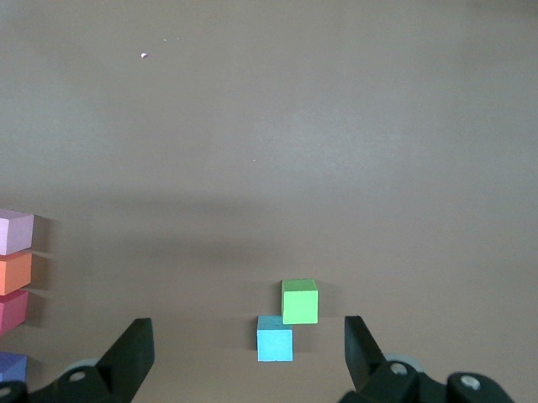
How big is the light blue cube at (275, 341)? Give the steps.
Physical size ≈ 7.6 cm
Edge pixels: (275, 316), (275, 360)
Size in the image = 360 - 316 = 44 px
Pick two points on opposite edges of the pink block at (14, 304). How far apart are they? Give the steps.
Physical size ≈ 6.6 cm
Edge pixels: (14, 291), (14, 327)
Size in the image = 327 - 291 = 36 px
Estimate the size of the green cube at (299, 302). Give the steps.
Physical size ≈ 7.6 cm
Edge pixels: (299, 280), (299, 323)
Size in the image = 323 - 280 = 43 px
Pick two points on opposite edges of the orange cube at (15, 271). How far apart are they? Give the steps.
Physical size ≈ 6.6 cm
Edge pixels: (15, 253), (15, 290)
Size in the image = 290 - 253 = 37 px
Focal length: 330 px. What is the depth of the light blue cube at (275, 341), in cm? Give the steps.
Distance = focal length * physical size / size in the image = 330 * 7.6 / 44 = 57.0 cm
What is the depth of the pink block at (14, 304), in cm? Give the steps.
Distance = focal length * physical size / size in the image = 330 * 6.6 / 36 = 60.5 cm
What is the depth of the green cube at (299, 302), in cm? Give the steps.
Distance = focal length * physical size / size in the image = 330 * 7.6 / 43 = 58.3 cm
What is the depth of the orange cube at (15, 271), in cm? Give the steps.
Distance = focal length * physical size / size in the image = 330 * 6.6 / 37 = 58.9 cm
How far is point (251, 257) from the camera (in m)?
0.607
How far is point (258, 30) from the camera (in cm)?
56.5
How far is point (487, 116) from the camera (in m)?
0.581
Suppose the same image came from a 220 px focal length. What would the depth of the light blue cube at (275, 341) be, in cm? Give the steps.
Distance = focal length * physical size / size in the image = 220 * 7.6 / 44 = 38.0 cm
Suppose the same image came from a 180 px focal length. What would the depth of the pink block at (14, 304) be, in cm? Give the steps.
Distance = focal length * physical size / size in the image = 180 * 6.6 / 36 = 33.0 cm
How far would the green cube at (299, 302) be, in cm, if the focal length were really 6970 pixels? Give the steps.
Distance = focal length * physical size / size in the image = 6970 * 7.6 / 43 = 1231.9 cm
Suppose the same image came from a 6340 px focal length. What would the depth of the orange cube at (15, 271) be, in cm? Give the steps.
Distance = focal length * physical size / size in the image = 6340 * 6.6 / 37 = 1130.9 cm
